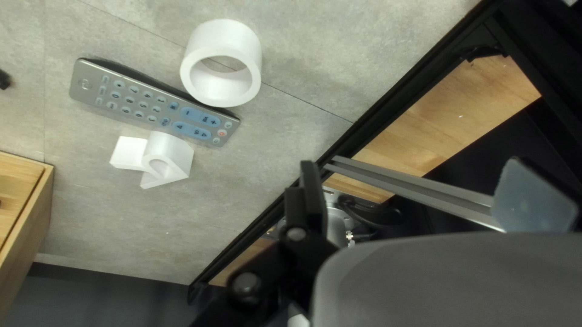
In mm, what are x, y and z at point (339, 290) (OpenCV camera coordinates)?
(12, 28, 75)

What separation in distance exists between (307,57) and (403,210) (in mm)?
305

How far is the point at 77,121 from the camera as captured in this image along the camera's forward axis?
359 mm

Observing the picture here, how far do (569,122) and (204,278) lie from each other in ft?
2.212

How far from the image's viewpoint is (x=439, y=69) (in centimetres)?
29.6

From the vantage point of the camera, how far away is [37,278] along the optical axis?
74.3cm

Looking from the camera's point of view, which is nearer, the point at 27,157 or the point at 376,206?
the point at 27,157

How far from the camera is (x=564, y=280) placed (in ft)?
0.241

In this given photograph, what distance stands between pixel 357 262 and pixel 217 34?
231mm

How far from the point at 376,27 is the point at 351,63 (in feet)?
0.130

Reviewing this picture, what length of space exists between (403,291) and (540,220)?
0.303 feet

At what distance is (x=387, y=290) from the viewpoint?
74mm

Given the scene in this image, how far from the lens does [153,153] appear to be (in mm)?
345

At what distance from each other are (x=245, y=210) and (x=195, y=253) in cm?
19.9

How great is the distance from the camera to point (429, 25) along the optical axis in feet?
0.919

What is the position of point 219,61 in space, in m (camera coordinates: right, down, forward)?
(-0.064, -0.100, 0.303)

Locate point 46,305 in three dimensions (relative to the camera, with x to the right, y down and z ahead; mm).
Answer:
(-538, 302, 727)

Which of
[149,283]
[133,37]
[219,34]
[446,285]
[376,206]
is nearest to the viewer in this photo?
[446,285]

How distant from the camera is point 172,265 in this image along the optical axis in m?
0.688

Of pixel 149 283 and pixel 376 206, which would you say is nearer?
pixel 376 206

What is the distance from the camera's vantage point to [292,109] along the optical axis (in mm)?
351

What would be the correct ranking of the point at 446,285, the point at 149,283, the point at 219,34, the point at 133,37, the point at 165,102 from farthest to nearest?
1. the point at 149,283
2. the point at 165,102
3. the point at 133,37
4. the point at 219,34
5. the point at 446,285
